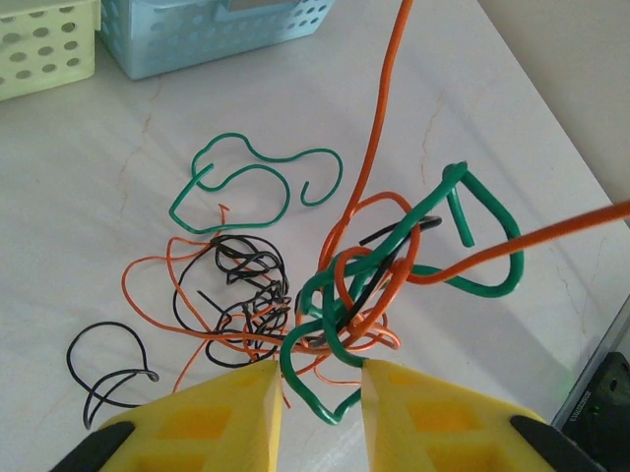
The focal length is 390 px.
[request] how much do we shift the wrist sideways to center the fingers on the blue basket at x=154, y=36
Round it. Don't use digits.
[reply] left: eleven centimetres
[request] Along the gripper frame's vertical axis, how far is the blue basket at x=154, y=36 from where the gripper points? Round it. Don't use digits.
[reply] up: eight centimetres
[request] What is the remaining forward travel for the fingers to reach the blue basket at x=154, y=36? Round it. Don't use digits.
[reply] twenty-one centimetres
